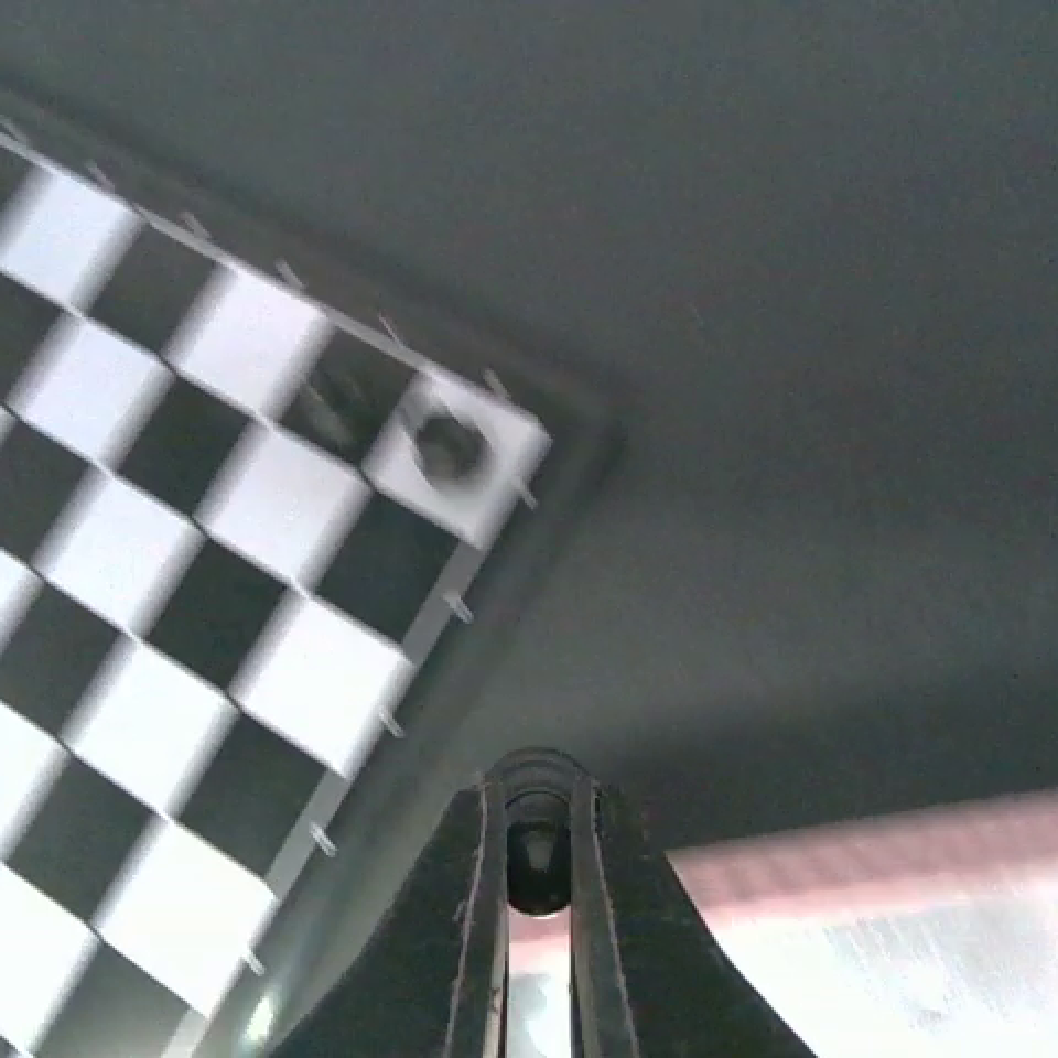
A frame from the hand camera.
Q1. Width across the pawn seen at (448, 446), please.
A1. About 1.8 cm

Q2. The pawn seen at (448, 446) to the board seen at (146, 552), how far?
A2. About 8.2 cm

